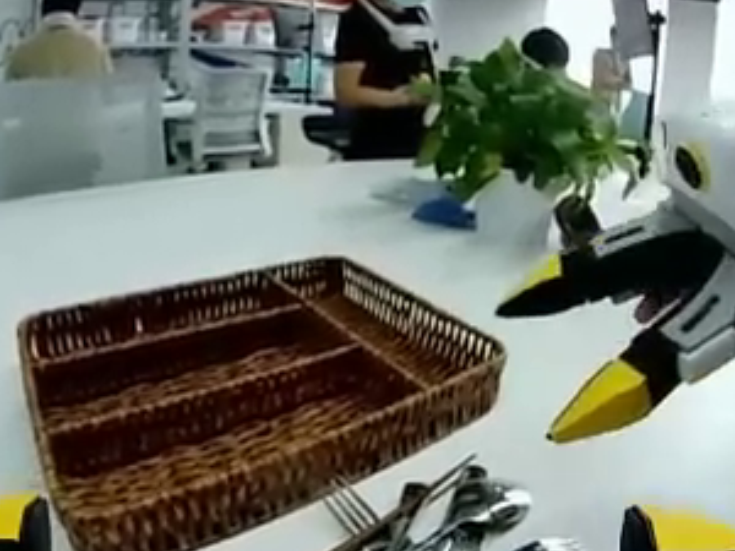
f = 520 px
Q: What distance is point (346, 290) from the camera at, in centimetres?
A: 58.1 centimetres
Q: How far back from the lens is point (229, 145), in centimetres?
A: 282.9 centimetres
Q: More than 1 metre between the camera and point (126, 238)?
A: no
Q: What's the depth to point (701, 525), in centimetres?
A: 8.3 centimetres
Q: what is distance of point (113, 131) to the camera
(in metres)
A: 1.116 metres
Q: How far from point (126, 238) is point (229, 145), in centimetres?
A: 227.0 centimetres
